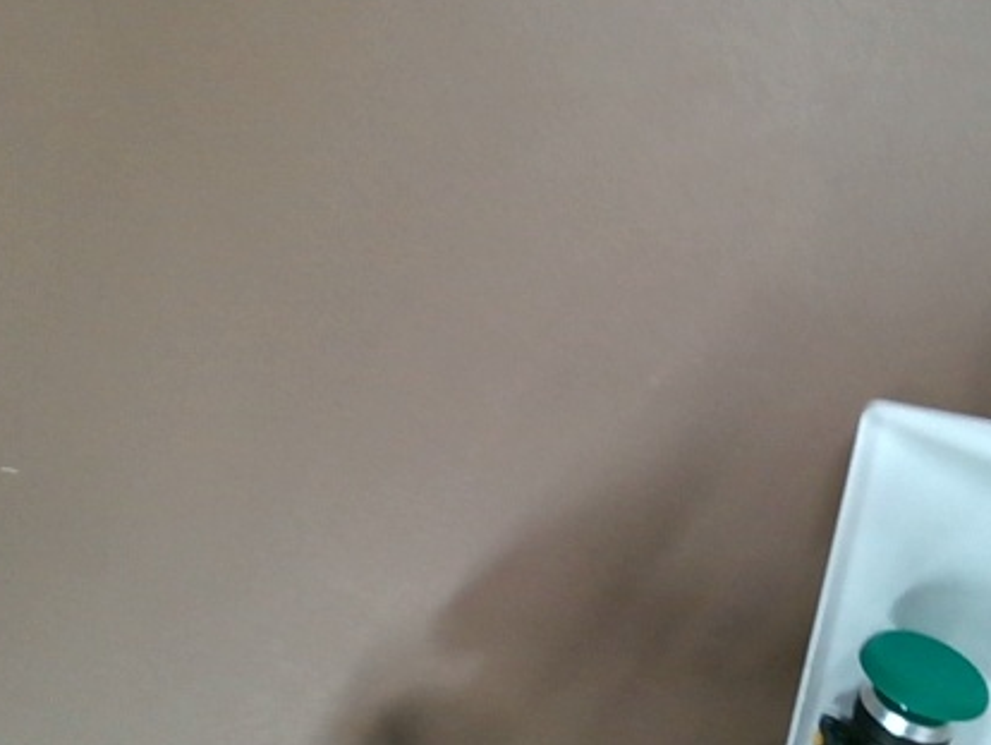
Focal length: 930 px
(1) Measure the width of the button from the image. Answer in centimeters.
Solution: 4 cm
